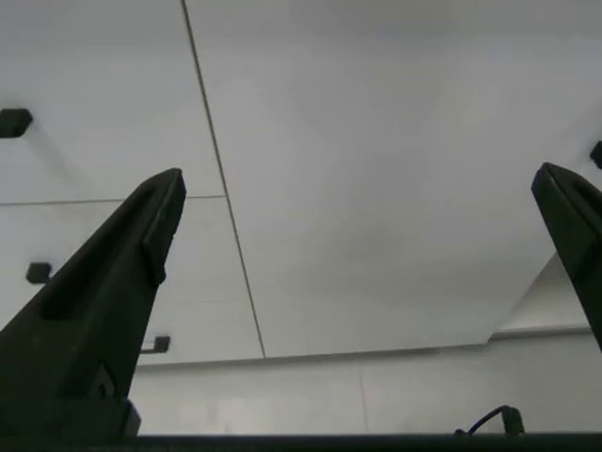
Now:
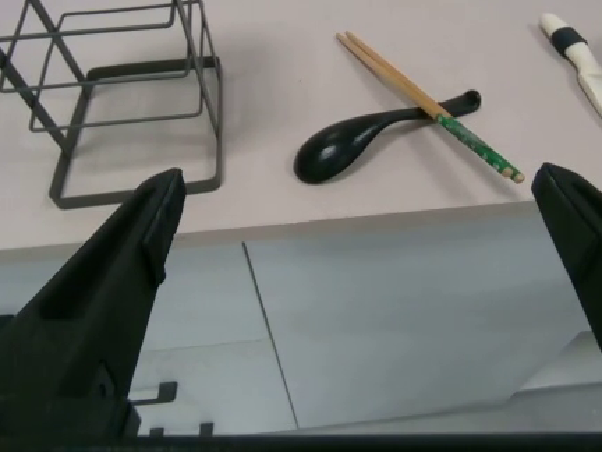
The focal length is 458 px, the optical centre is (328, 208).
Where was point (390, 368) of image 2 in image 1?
[362, 260]
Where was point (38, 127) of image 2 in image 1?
out of view
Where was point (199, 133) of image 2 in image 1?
out of view
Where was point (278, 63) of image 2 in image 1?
out of view
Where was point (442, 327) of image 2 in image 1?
[419, 188]
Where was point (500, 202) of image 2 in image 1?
out of view
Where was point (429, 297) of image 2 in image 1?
[404, 128]
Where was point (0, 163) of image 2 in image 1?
out of view
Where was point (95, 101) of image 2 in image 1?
out of view
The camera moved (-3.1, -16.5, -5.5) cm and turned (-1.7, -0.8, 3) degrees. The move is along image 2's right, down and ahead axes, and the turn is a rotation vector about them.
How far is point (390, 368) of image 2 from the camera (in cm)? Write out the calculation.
In image 1: (362, 260)
Lens distortion: small
Without the rotation = (362, 260) rotated by (1.7, 0.8, -3) degrees = (371, 244)
Disparity in y = 244 - 368 = -124 px
Pixels from centre = 244 - 208 = 36 px
Depth = (focal length × move down - pixels from centre × move ahead) / disparity = (458 × (-16.5) - 36 × (-5.5)) / (-124) = (-7557 - (-198)) / (-124) = -7359 / (-124) = 59.3 cm
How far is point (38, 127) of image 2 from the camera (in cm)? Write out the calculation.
In image 1: out of view, so can't triangulate
Depth by eye ≈ 36.1 cm
